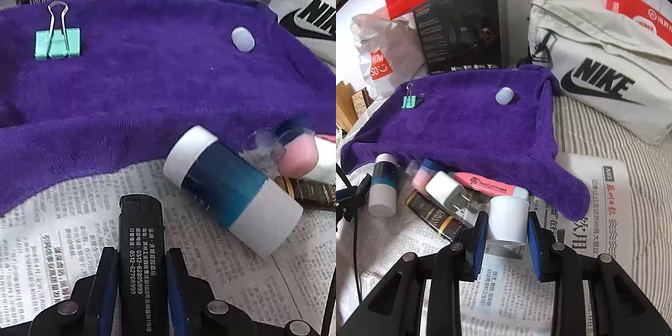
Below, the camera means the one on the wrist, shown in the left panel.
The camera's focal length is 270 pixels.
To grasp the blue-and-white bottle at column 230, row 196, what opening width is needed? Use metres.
0.033
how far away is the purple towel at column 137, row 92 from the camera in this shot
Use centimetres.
20.1
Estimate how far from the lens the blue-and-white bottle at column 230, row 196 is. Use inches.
5.0
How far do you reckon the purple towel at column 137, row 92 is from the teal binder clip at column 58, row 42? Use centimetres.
9.5
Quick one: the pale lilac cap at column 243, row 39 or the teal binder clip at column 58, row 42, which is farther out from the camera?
pale lilac cap
